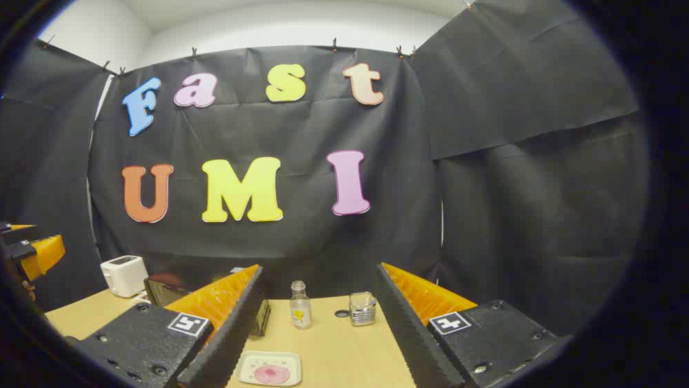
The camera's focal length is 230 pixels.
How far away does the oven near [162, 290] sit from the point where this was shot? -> about 41.8 centimeters
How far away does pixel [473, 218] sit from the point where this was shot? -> about 79.7 centimeters
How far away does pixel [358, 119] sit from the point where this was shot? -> about 98.3 centimeters
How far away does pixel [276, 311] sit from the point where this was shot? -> about 67.6 centimeters
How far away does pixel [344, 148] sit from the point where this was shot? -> about 95.3 centimeters
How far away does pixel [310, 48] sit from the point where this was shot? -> about 96.6 centimeters
